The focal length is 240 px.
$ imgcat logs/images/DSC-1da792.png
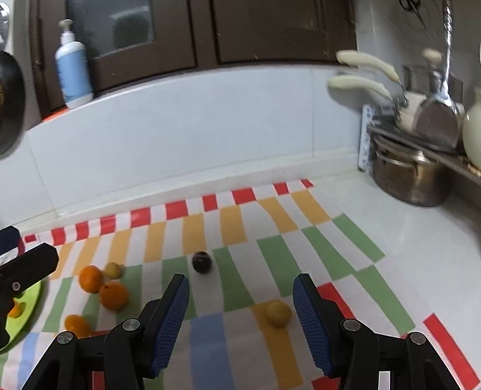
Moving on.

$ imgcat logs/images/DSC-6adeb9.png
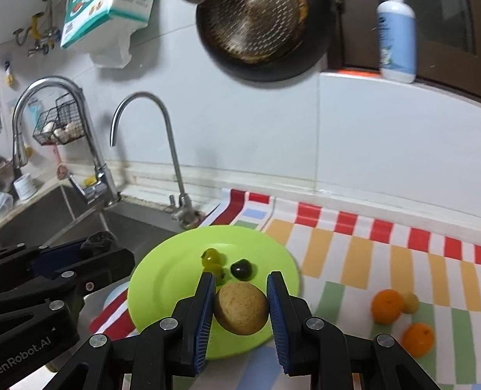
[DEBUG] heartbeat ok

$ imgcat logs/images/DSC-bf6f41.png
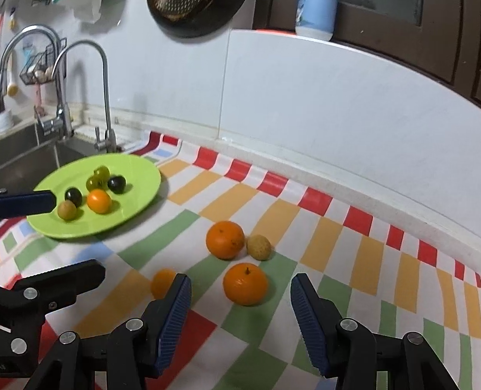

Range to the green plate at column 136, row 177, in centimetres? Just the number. 35.0
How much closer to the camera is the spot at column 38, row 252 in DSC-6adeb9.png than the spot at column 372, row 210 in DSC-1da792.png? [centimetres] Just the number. 28.5
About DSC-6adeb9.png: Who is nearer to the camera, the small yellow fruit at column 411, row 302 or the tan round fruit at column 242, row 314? tan round fruit
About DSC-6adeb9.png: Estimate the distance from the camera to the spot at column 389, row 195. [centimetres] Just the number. 34.6
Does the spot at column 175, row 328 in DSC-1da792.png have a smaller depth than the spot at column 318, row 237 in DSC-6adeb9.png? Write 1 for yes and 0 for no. 1
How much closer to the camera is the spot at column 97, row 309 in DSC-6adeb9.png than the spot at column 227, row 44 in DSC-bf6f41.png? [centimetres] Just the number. 7.0
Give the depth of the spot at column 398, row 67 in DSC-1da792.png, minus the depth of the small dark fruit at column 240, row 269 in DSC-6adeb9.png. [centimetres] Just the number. 13.5
